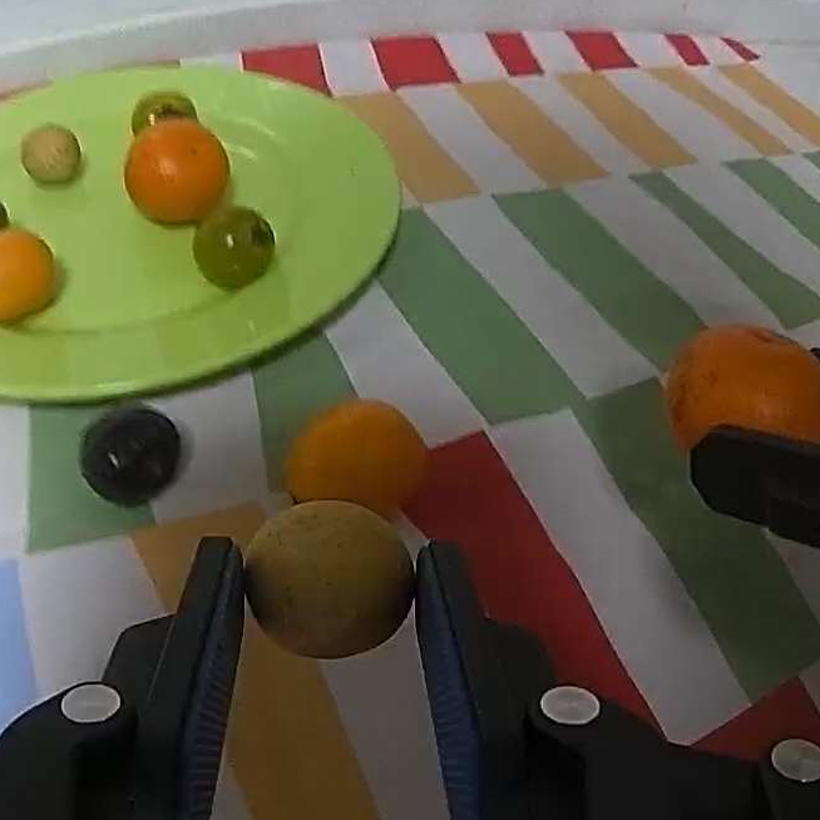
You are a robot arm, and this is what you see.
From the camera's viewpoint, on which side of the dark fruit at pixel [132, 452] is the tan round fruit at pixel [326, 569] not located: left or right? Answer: left
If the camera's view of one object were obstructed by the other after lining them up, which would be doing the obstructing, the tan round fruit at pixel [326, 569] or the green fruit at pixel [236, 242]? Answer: the tan round fruit
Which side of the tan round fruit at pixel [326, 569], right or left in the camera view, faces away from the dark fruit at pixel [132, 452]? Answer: right
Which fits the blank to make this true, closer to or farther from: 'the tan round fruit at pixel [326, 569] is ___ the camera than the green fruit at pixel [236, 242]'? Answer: closer to
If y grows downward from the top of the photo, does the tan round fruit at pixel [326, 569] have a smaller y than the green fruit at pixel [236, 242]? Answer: no
